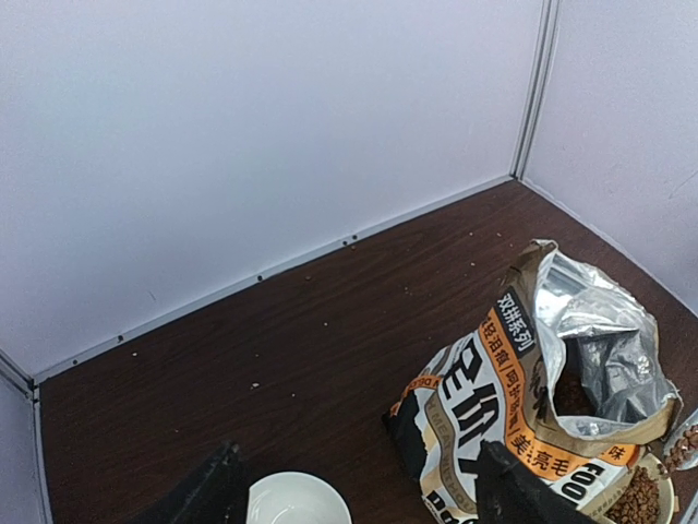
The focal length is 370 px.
Say how far pixel <269, 227> is from pixel <505, 246>. Measure in cm. Roughly is fine.

About 44 centimetres.

Tell me if pixel <584, 229> is nearer to the camera than 100 centimetres. Answer yes or no.

Yes.

Camera distance of pixel <269, 227>? Measure in cm. Roughly is fine.

About 59 centimetres.

Does pixel <169, 227> lie farther from the camera than pixel <209, 44>? Answer yes or no.

Yes.

